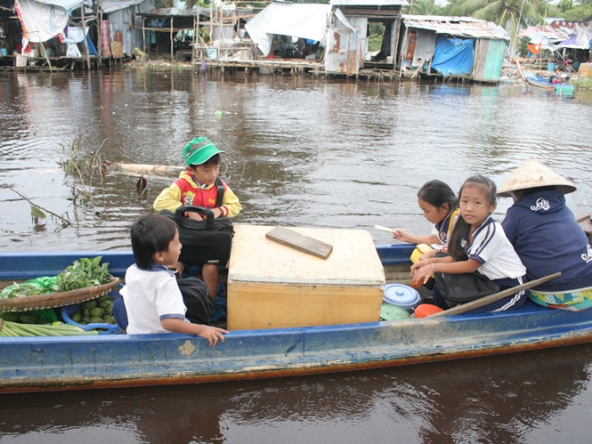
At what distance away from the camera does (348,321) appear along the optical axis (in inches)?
135

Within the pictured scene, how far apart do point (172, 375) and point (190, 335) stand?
340 millimetres

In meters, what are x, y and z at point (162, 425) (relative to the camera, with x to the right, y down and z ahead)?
(-0.83, 1.27, 3.09)

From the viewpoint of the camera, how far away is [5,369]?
3.03 m

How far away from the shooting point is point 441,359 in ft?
12.0

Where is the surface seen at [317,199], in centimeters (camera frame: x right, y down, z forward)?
(33, -35, 777)

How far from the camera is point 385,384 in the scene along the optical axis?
354 centimetres

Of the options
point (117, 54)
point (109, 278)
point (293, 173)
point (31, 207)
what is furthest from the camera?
point (117, 54)

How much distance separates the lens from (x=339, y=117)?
15210mm

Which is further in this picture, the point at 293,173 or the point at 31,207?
the point at 293,173

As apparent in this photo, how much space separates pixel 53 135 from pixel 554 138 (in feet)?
40.0

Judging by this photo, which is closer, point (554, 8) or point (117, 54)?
point (117, 54)

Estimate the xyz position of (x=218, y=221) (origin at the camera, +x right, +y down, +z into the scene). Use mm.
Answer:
(-574, -7, 3695)

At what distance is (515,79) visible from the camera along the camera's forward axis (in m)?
29.0

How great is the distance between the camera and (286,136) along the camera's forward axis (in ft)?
39.3

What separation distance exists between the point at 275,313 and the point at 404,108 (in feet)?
50.6

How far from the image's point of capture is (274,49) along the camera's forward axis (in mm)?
30394

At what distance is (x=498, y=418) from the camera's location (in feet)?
10.8

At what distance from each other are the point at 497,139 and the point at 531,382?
9.99 metres

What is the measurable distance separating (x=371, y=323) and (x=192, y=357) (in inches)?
47.5

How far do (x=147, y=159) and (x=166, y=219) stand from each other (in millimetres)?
6943

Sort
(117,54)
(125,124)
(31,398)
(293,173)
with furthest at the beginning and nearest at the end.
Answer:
(117,54) → (125,124) → (293,173) → (31,398)
